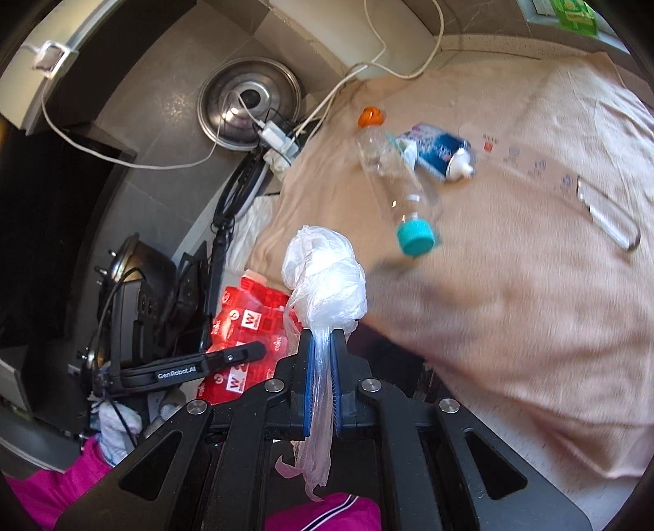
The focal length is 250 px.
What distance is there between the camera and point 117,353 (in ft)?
0.434

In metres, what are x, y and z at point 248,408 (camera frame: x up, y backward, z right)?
(-0.043, -0.066, -0.023)

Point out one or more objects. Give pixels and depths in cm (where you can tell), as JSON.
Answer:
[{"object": "orange peel", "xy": [371, 117], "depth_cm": 34.4}, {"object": "red carton", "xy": [245, 319]}, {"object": "clear bottle", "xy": [393, 180]}, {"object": "blue-labelled bottle", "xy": [440, 153], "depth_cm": 22.3}, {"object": "steel lid", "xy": [249, 104], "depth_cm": 54.6}, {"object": "clear wrapper", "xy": [609, 213]}]

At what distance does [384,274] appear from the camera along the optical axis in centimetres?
23.4

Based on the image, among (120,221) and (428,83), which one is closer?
(428,83)

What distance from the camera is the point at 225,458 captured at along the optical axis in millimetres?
45

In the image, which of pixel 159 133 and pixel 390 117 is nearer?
pixel 390 117

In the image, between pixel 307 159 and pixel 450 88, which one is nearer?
pixel 450 88

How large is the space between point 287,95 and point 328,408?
736mm

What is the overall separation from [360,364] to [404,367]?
0.122 m

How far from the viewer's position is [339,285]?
12.5 cm

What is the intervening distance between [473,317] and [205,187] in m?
0.773

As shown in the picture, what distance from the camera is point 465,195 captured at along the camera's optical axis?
0.203 m

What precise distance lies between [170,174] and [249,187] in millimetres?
332

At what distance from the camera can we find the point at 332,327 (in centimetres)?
12.1

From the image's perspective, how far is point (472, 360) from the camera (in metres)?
0.144

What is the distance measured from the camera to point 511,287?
0.465 ft

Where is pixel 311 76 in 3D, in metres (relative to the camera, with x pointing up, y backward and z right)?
(0.535, -0.546, -0.031)
